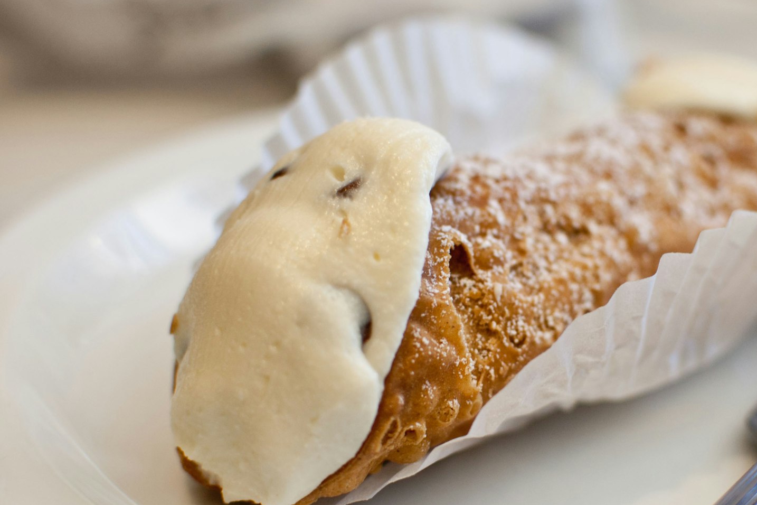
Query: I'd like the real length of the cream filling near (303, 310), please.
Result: About 43 mm.
